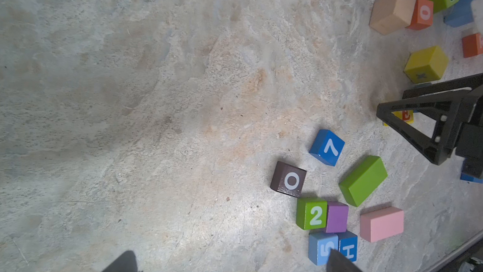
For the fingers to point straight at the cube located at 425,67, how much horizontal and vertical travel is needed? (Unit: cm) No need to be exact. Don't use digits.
Twenty-four centimetres to the right, then five centimetres up.
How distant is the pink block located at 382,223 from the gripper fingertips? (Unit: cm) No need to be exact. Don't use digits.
Twenty-six centimetres.
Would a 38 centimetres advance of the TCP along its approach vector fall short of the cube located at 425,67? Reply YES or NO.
NO.
